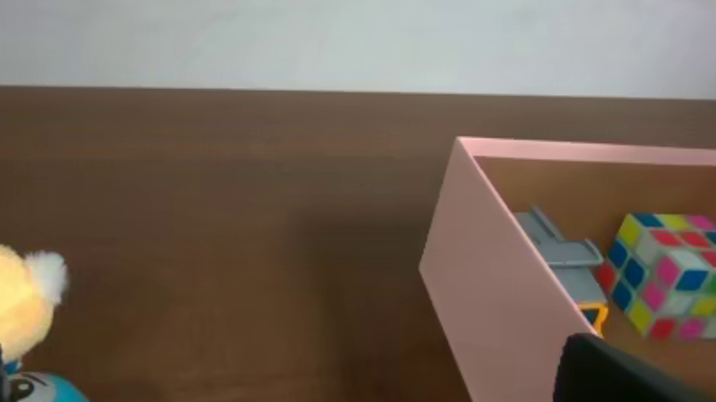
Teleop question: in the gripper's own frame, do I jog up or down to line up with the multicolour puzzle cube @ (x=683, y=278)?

down

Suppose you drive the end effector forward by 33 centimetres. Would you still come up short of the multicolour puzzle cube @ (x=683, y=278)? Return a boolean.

false

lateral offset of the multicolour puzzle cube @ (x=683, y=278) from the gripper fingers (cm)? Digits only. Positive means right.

+23.1

